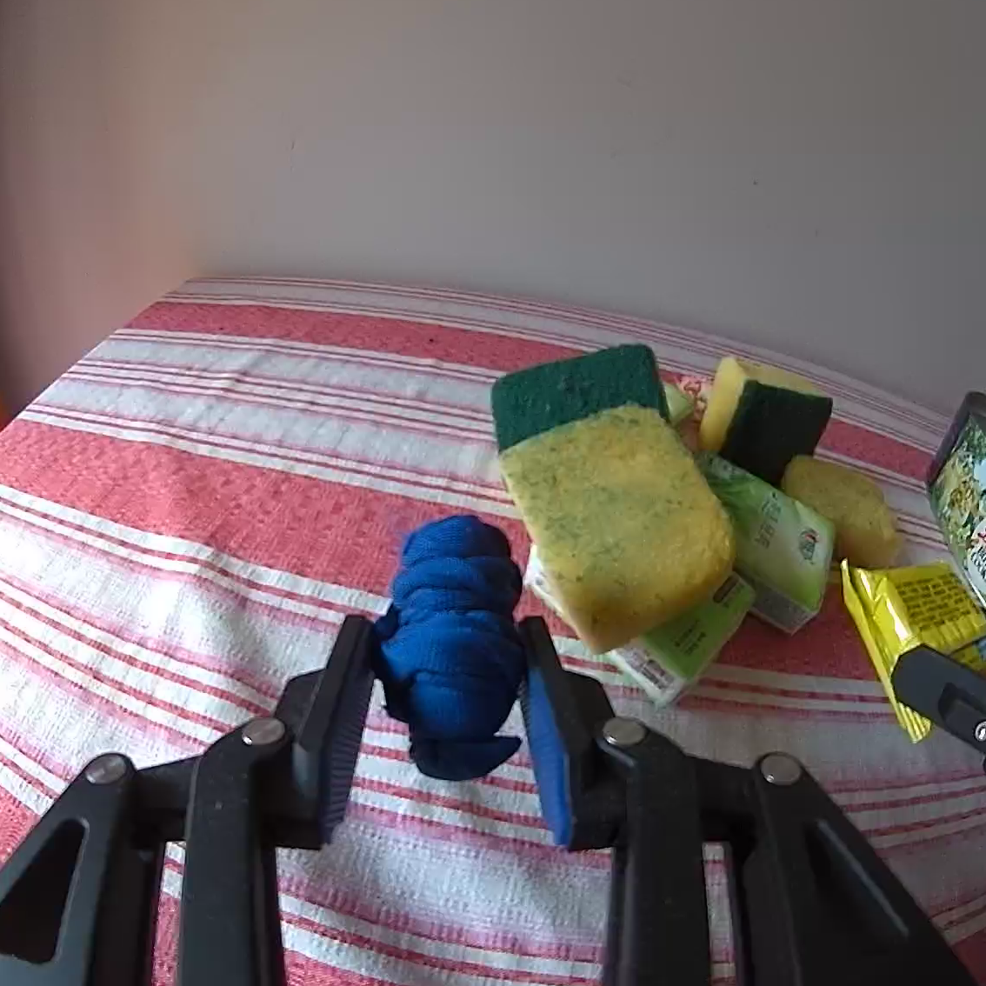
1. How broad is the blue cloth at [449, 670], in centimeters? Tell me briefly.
For the blue cloth at [449, 670], the width is 2.7cm.
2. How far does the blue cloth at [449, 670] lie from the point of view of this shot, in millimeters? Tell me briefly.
Relative to the camera, the blue cloth at [449, 670] sits at a depth of 94mm.
